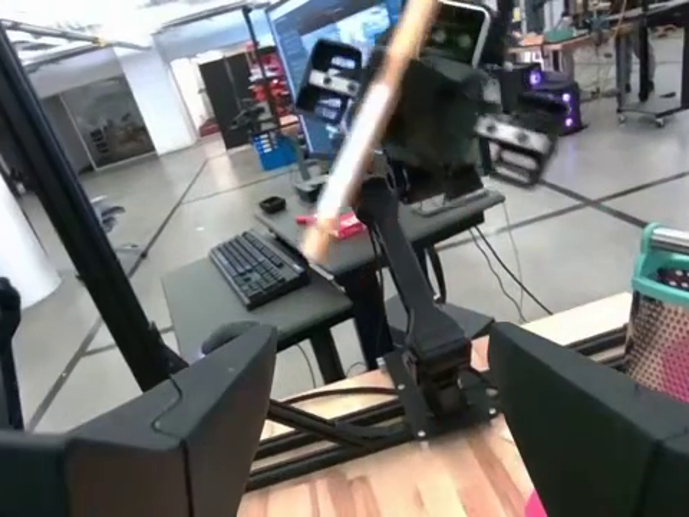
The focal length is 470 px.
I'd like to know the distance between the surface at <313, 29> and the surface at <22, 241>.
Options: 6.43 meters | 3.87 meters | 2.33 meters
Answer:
3.87 meters
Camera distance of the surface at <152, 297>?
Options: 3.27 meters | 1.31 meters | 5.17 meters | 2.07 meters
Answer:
3.27 meters
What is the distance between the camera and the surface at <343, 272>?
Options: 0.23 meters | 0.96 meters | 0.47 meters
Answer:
0.96 meters
